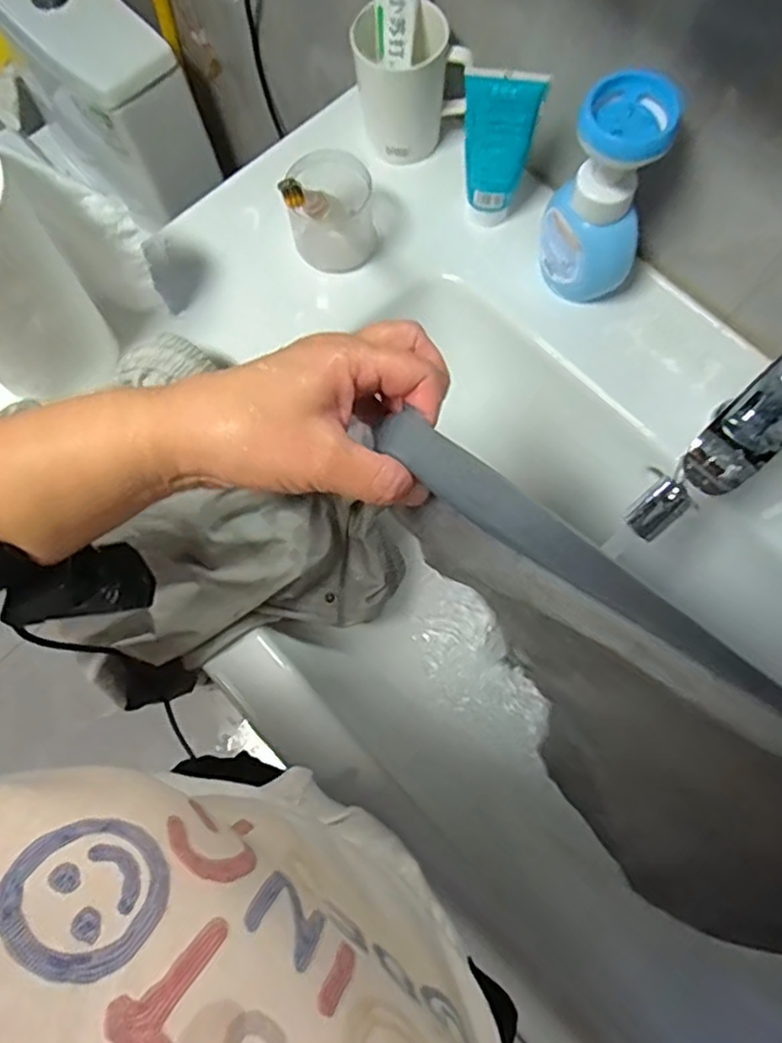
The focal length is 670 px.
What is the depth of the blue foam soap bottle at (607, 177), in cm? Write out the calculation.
Opposite edges: (644, 69), (567, 302)
Physical size: about 18.8 cm
Size in pixels = sqrt((644 - 567)^2 + (302 - 69)^2) = 245 px
Depth = focal length * physical size / size in pixels = 670 * 18.8 / 245 = 51.4 cm
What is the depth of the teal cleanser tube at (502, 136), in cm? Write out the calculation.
Opposite edges: (507, 71), (491, 225)
Physical size: about 13.0 cm
Size in pixels = sqrt((507 - 491)^2 + (225 - 71)^2) = 155 px
Depth = focal length * physical size / size in pixels = 670 * 13.0 / 155 = 56.2 cm
